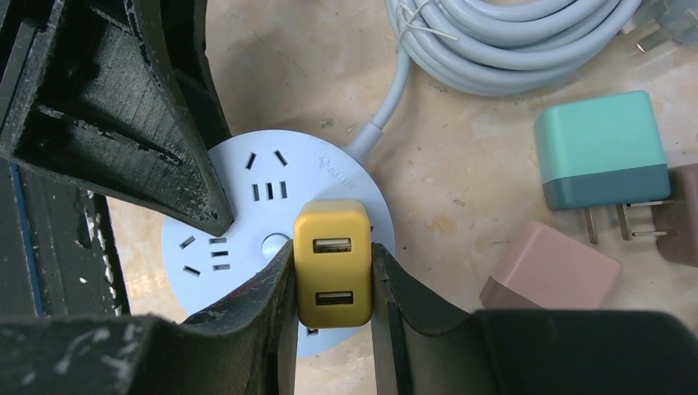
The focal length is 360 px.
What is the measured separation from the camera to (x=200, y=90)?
0.173 meters

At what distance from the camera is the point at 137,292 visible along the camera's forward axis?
23.3cm

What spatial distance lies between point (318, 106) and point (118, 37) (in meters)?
0.102

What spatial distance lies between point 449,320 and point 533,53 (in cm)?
13.0

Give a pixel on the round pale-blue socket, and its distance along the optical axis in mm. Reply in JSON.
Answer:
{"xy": [248, 185], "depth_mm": 158}

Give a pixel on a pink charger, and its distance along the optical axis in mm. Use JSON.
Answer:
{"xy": [548, 271], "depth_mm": 147}

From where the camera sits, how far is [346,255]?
0.122m

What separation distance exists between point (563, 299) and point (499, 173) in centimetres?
6.5

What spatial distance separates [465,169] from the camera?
18.2 centimetres

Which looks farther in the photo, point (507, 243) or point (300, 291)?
point (507, 243)

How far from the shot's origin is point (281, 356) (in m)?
0.088

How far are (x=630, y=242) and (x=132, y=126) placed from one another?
0.221 metres

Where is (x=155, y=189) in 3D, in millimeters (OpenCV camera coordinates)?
(-81, -4, 148)

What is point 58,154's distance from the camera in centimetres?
13.6

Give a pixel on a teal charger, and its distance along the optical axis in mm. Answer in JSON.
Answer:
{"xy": [602, 148], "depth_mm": 144}

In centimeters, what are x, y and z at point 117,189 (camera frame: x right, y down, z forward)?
(-9.4, -0.4, 14.3)

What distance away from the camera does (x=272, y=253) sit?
158 millimetres

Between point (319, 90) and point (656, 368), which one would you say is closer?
point (656, 368)

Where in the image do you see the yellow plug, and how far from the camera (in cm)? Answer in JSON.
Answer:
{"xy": [332, 263], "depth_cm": 12.2}

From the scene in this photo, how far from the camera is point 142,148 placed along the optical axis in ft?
0.460

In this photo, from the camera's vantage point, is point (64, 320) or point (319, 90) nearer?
point (64, 320)
